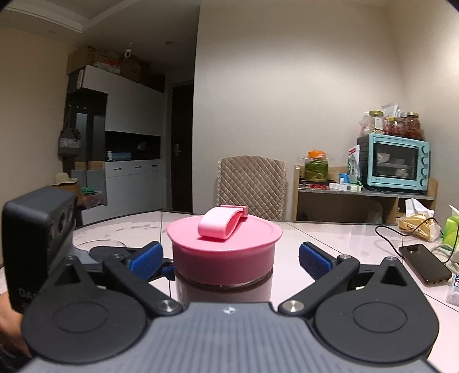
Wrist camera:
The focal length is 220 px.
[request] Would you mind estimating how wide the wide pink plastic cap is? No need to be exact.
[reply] Somewhere near 2 inches.
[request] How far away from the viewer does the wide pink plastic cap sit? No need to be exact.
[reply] Looks like 5 inches.
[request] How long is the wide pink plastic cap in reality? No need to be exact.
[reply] Best guess, 3 inches.
